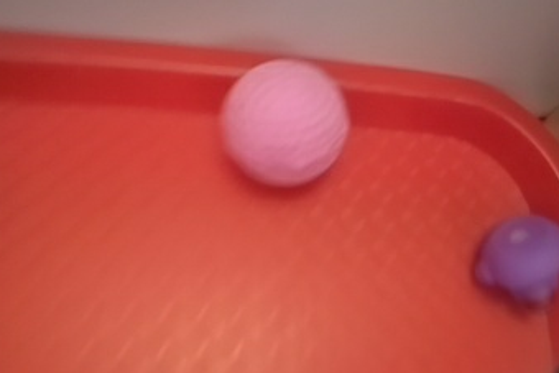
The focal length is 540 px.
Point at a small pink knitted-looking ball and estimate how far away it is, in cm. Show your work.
Position in the image: (283, 119)
Edge pixels: (240, 78), (330, 167)
Apparent span = √((330 - 240)² + (167 - 78)²) = 127 px
Actual span ≈ 4.0 cm
Distance = focal length × actual span / apparent span = 540 × 4.0 / 127 = 17.0 cm
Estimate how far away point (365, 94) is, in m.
0.198
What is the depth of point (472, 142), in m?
0.217
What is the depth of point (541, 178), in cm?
21.0
